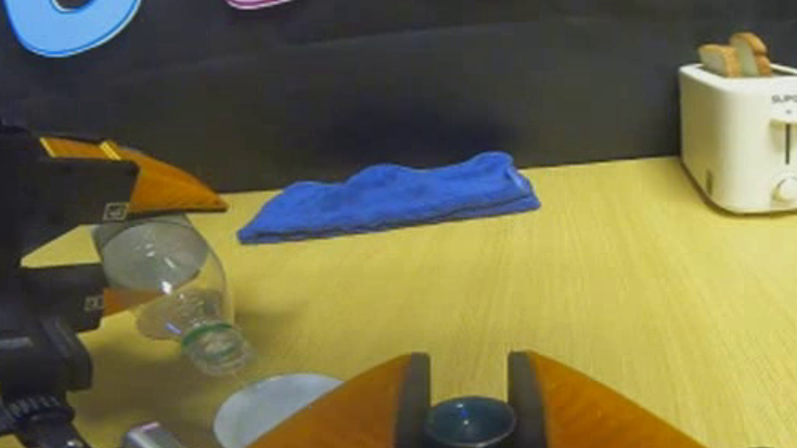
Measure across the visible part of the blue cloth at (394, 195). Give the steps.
Real size ≈ 34.8 cm
Edges: (258, 213), (523, 179)
Apparent size = sqrt((523 - 258)^2 + (213 - 179)^2) = 267 px
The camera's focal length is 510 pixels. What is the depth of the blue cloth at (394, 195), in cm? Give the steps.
Distance from the camera = focal length * real size / apparent size = 510 * 34.8 / 267 = 66.5 cm
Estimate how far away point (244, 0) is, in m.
0.575
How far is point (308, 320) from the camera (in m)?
0.417
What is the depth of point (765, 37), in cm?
56.5
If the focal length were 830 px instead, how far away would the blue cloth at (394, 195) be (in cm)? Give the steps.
Distance from the camera = focal length * real size / apparent size = 830 * 34.8 / 267 = 108.2 cm
